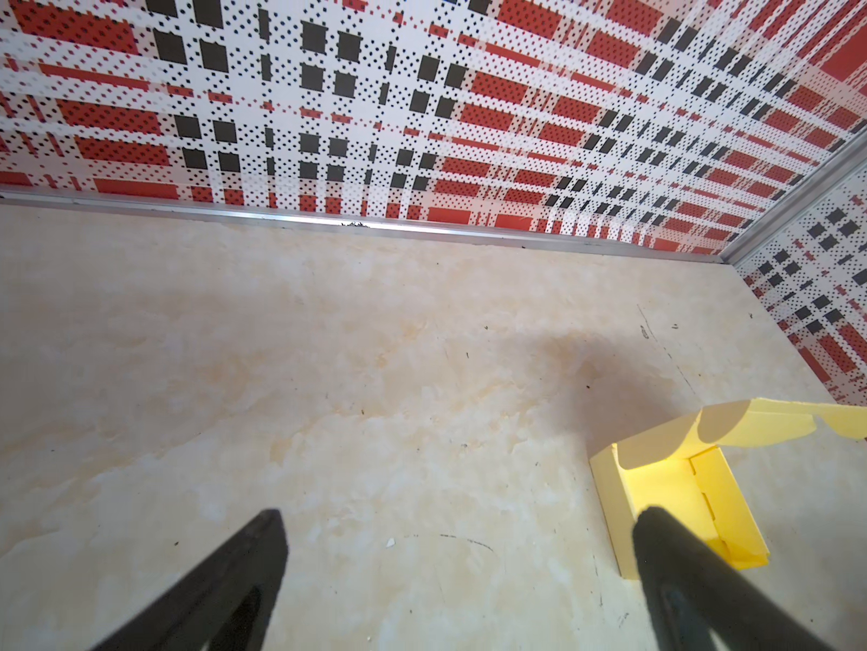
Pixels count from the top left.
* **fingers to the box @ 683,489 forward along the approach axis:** 22 cm
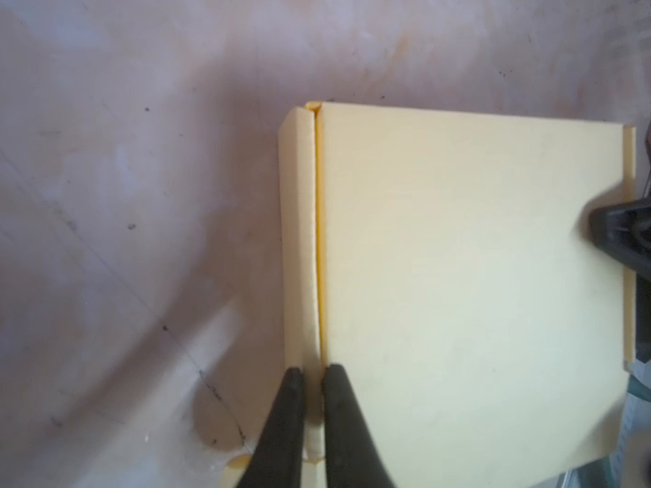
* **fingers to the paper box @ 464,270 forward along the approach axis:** 3 cm
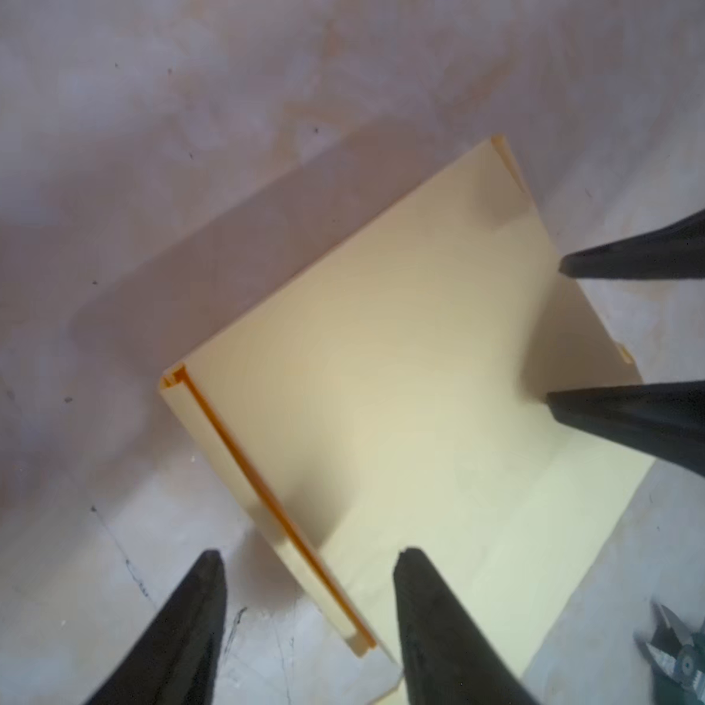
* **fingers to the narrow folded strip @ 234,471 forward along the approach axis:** 2 cm
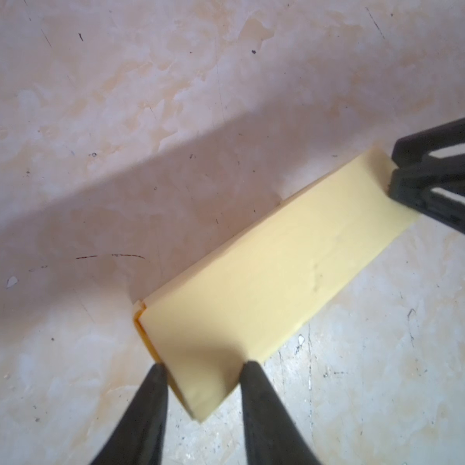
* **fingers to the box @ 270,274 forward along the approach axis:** 3 cm
